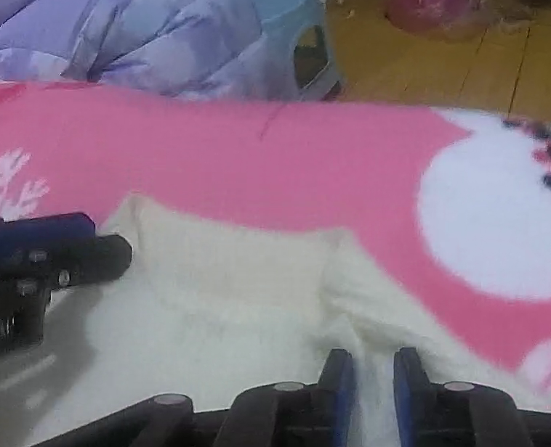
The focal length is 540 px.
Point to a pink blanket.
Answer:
(248,167)

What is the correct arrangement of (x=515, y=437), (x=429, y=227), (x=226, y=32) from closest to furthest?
(x=515, y=437) < (x=429, y=227) < (x=226, y=32)

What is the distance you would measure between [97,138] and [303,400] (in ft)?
0.713

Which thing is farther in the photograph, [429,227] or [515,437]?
[429,227]

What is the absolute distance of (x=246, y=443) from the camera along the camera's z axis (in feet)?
0.253

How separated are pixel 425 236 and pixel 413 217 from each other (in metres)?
0.011

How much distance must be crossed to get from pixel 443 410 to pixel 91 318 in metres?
0.123

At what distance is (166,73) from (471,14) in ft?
3.858

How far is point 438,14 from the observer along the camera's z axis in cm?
147.2

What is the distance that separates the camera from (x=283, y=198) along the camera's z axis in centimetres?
20.5

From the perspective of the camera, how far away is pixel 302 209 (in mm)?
198

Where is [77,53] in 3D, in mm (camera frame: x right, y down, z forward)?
(-254, -211, 620)

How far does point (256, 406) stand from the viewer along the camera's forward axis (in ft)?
0.298

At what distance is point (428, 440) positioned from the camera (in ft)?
0.285

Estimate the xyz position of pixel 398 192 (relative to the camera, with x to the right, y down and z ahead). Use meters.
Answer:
(0.045, -0.012, 0.194)

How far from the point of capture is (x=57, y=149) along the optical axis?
0.906 feet

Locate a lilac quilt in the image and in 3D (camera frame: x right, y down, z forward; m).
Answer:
(110, 7), at (-0.221, -0.276, 0.633)

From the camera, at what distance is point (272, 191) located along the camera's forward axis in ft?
0.687

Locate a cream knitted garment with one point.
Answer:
(233, 283)

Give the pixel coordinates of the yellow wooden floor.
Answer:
(546, 80)
